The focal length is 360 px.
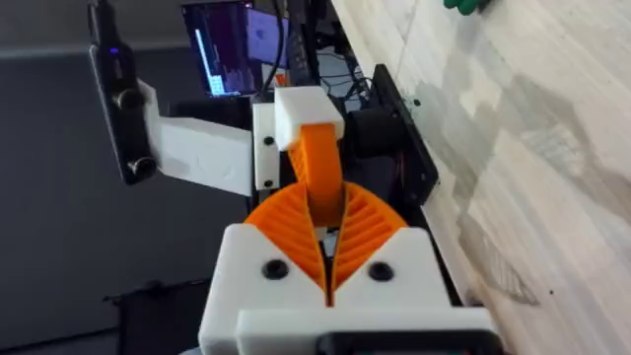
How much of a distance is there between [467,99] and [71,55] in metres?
3.787

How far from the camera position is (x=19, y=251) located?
7.166ft

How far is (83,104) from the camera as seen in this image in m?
2.870

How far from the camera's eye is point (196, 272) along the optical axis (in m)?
2.188

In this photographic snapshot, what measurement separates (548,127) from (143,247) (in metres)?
2.431

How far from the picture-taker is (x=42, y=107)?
2.813m

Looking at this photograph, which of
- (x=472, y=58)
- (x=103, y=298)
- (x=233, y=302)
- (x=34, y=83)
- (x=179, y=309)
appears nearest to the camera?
(x=233, y=302)

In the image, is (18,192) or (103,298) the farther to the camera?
(18,192)

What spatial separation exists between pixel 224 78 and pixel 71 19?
5.939 feet

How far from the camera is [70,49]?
321.9 centimetres

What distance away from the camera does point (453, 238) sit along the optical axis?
38.8 centimetres

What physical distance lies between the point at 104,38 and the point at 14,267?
8.539 ft

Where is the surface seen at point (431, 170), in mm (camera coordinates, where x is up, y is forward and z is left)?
(2, 403, -125)

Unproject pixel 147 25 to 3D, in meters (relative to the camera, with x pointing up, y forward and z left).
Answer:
(1.332, 3.256, 1.557)

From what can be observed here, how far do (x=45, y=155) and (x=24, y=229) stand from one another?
581 mm

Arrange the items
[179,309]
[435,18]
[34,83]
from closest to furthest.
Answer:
1. [435,18]
2. [179,309]
3. [34,83]

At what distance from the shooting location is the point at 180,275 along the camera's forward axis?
7.134ft

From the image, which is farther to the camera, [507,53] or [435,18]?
[435,18]

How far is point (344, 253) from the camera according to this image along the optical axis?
0.156 m

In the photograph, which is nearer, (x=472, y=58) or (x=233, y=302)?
(x=233, y=302)

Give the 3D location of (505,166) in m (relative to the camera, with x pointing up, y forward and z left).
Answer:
(0.005, 0.292, -0.150)

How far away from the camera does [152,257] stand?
222.5 centimetres

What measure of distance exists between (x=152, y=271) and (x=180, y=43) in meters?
2.271
